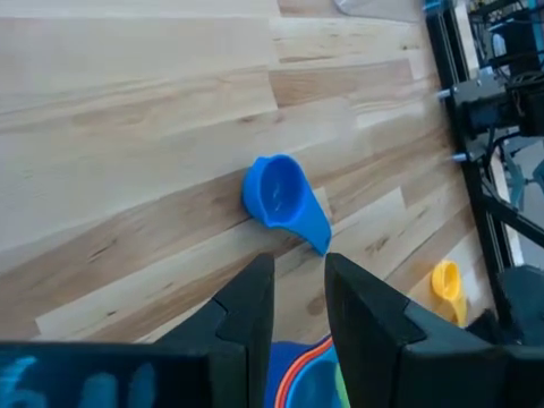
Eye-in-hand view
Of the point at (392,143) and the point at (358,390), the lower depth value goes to the point at (358,390).
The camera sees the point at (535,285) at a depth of 17 cm.
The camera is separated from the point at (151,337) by 26 cm.
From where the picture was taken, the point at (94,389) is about 4 cm away.
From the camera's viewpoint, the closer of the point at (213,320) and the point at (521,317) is the point at (213,320).
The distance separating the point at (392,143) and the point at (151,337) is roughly 38 cm.
